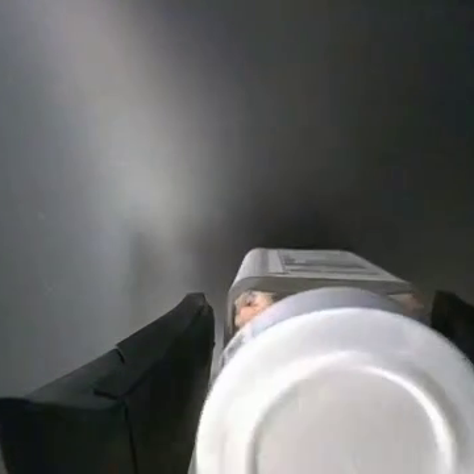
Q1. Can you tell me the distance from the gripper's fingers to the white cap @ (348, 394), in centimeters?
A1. The separation between the fingertips and the white cap @ (348, 394) measures 4.9cm.

